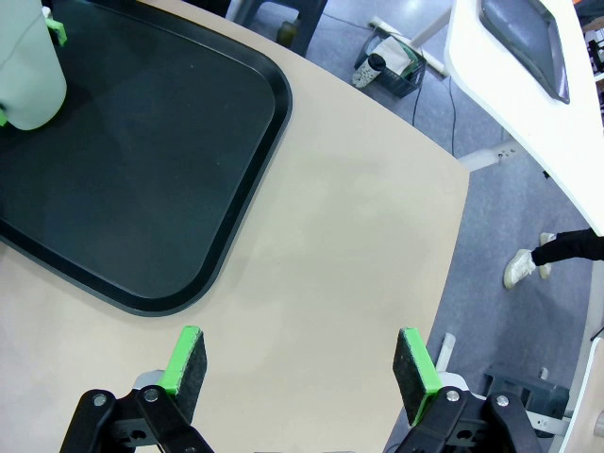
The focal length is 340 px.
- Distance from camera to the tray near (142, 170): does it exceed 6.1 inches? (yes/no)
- Yes.
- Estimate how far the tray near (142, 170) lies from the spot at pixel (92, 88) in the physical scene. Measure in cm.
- 10.2 centimeters.
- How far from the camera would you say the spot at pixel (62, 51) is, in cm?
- 24.5 centimeters.
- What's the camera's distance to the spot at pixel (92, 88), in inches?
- 10.1 inches.
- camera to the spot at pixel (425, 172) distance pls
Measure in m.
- 0.375 meters.
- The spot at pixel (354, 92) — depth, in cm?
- 35.3 centimeters.
